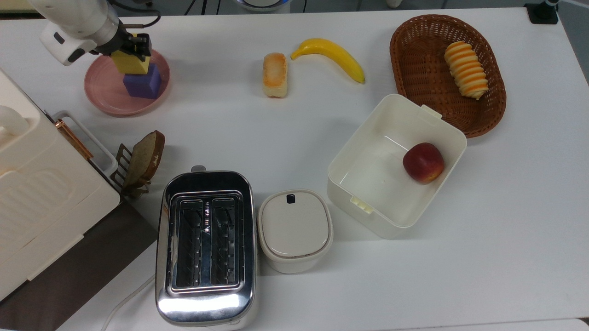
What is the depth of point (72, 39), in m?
0.670
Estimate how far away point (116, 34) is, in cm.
72.5
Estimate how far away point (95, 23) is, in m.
0.648
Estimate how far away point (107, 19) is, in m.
0.670
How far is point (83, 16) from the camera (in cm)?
60.9
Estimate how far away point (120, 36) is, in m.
0.742
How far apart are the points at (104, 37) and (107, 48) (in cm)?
5.5
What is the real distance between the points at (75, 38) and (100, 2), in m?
0.075
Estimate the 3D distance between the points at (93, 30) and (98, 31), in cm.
1.0
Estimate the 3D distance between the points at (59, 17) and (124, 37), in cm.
17.4
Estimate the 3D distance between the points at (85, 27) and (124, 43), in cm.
14.0
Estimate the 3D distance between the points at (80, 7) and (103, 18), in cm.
6.5
